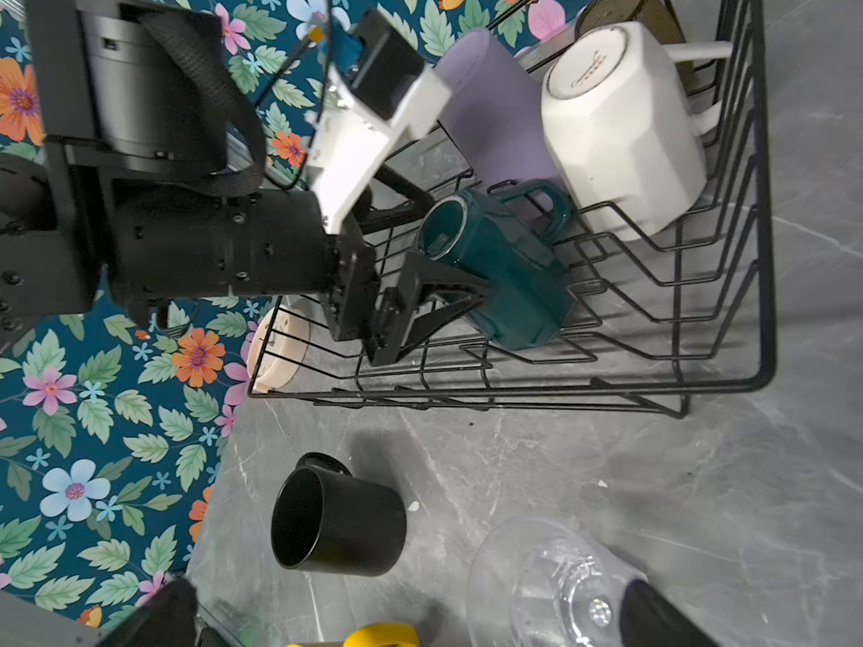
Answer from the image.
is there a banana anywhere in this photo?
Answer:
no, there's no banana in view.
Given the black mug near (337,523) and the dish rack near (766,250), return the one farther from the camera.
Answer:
black mug
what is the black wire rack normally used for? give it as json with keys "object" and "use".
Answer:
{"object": "black wire rack", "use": "holding washed dishes and cups while they dry"}
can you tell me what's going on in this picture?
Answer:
a black robot arm is reaching its gripper toward a teal mug in a wire rack, with more cups around on a grey marbled surface and a floral pattern off to the side.
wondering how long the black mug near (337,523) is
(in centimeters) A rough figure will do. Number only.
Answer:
12
